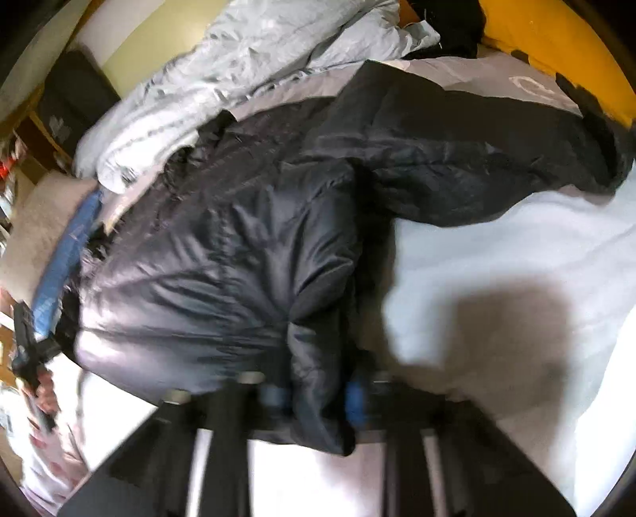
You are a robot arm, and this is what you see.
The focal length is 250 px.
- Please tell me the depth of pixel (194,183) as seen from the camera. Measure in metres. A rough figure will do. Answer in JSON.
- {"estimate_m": 0.27}
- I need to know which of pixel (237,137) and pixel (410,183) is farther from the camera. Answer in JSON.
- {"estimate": "pixel (237,137)"}
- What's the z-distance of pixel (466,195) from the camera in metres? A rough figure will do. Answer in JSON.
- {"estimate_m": 0.11}
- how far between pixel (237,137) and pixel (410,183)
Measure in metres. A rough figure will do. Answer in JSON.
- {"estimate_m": 0.27}
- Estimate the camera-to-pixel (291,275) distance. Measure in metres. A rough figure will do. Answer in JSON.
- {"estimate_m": 0.12}
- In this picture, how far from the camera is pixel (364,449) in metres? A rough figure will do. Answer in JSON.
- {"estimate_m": 0.09}
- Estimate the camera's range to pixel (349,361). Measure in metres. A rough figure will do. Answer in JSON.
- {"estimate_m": 0.09}
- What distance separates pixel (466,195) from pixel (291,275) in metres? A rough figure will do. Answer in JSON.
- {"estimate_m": 0.11}
